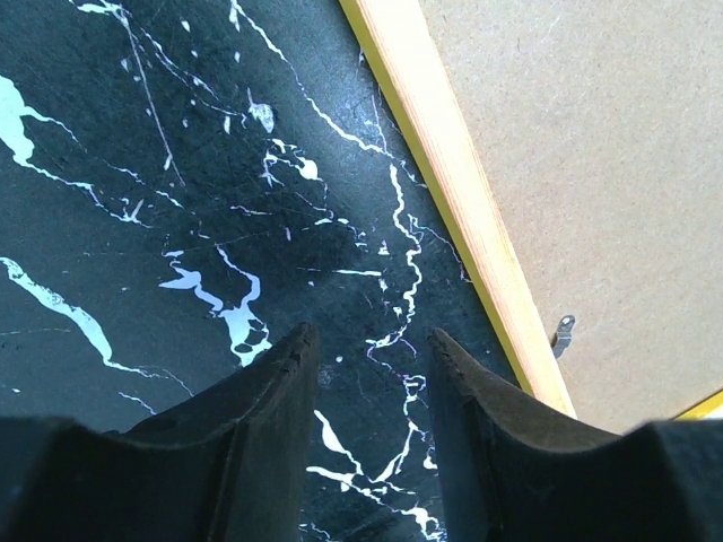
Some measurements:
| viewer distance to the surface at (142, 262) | 6 inches |
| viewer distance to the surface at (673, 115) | 7 inches |
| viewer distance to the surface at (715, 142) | 7 inches |
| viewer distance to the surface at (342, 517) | 10 inches |
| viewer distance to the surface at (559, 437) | 3 inches |
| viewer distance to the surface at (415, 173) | 7 inches |
